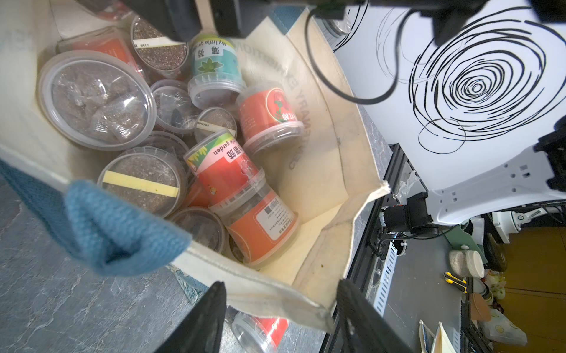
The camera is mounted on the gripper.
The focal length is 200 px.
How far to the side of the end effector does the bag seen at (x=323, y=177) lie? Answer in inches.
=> Roughly 1.9 inches right for the bag seen at (x=323, y=177).
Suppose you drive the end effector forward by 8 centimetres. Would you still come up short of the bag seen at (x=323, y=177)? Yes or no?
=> yes
